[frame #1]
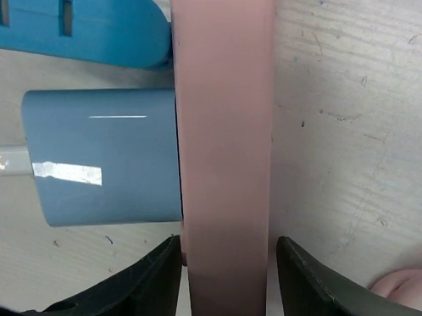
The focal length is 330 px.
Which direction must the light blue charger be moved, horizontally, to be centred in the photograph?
right
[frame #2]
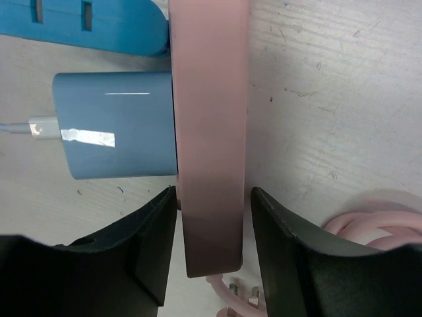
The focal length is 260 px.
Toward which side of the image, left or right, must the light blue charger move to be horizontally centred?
right
